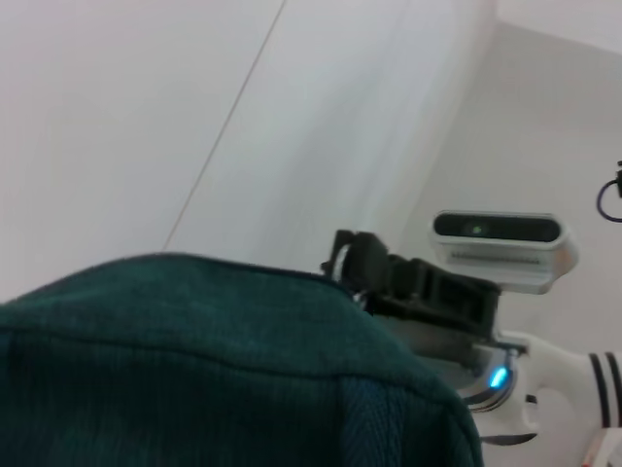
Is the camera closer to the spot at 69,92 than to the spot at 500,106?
yes
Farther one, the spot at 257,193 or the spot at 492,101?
spot at 492,101
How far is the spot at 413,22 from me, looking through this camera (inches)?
43.8
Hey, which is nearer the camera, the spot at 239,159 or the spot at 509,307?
spot at 239,159
